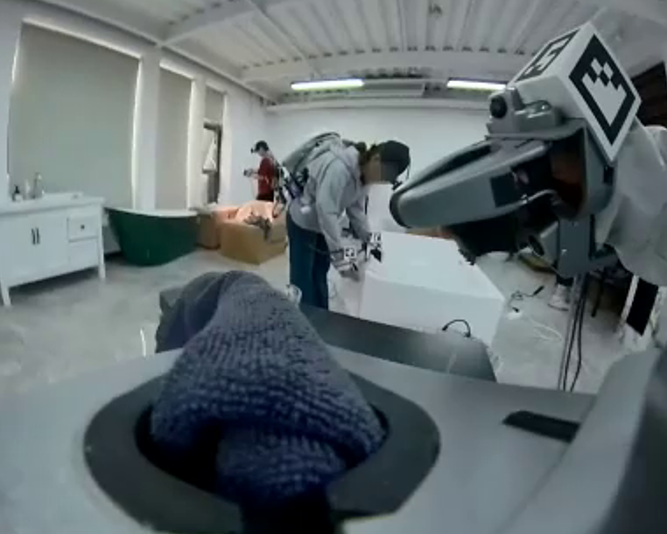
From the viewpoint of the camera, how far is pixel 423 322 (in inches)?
58.84

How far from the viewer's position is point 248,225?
2.99 m

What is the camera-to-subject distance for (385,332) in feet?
1.94

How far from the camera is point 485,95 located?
12.177 ft

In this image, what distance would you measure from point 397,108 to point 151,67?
3835mm

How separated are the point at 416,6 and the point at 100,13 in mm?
3160

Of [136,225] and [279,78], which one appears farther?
[279,78]

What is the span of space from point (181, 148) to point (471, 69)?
4.39 meters

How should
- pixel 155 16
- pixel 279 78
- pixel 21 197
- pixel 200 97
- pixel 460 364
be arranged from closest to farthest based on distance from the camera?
1. pixel 460 364
2. pixel 21 197
3. pixel 155 16
4. pixel 200 97
5. pixel 279 78

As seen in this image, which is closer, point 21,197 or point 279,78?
point 21,197

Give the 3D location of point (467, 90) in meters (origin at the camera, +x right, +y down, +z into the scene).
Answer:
(2.353, -2.668, 3.734)

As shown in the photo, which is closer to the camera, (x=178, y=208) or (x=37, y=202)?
(x=37, y=202)

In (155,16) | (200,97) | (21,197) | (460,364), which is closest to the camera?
(460,364)

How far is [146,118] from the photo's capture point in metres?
2.27

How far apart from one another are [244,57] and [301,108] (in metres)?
1.36

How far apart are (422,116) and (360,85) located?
126.6 cm

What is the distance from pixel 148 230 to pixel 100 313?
1048mm

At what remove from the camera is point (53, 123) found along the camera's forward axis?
1306mm

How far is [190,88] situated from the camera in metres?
2.85

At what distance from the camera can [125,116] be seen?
2.07 m

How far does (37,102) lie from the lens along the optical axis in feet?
3.54

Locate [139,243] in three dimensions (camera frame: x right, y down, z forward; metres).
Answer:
(-1.931, -0.175, 2.199)

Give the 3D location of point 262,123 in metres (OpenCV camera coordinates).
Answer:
(-1.250, -2.723, 4.439)
